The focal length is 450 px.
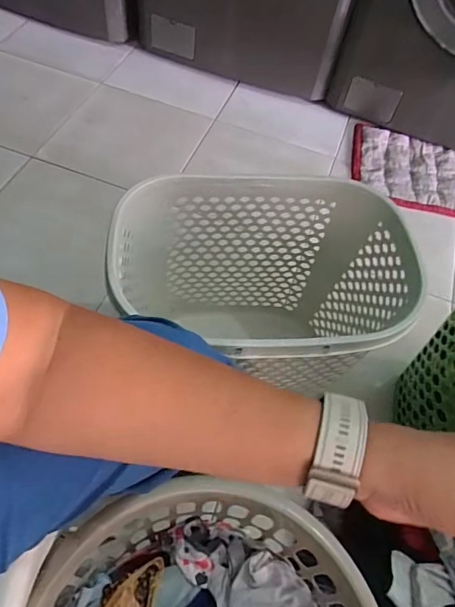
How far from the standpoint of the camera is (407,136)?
145.8 cm

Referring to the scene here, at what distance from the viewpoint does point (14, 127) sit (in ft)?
4.096

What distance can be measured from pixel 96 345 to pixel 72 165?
1.117 meters

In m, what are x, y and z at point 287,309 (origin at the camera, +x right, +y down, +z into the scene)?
(0.138, 0.014, 1.033)

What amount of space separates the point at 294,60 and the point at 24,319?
5.339 feet

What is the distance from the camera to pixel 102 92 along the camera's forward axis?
143.7 centimetres

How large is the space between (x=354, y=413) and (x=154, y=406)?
0.404 feet

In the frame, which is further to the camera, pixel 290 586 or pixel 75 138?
pixel 75 138

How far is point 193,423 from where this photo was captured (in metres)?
0.275

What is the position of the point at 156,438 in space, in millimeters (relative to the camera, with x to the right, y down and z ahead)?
(-45, 85, 283)

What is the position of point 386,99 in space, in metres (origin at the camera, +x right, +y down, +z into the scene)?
(0.507, -0.653, 1.436)

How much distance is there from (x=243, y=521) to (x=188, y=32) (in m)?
1.531

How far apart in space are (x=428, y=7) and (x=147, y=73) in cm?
85.8

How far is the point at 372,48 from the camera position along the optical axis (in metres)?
1.372

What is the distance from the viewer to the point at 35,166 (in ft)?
4.109

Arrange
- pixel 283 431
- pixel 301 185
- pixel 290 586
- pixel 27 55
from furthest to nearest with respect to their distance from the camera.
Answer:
pixel 27 55 → pixel 301 185 → pixel 290 586 → pixel 283 431

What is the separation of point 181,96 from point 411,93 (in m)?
0.726

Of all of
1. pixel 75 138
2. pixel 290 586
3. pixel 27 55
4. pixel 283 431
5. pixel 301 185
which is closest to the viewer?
pixel 283 431

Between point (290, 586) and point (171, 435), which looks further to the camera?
point (290, 586)

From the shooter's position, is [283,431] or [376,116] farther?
[376,116]

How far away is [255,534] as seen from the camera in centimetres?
59.8

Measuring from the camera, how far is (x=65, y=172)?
124.7cm

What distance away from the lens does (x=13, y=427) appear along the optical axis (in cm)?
28.0
